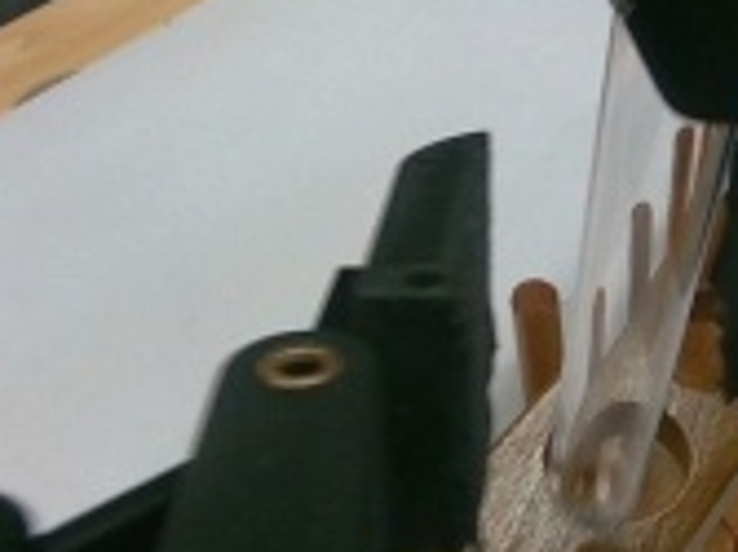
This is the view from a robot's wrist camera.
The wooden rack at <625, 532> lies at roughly 14 centimetres from the camera.
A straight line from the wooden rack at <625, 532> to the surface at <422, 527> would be 7 centimetres long.
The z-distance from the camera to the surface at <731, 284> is 9 centimetres.
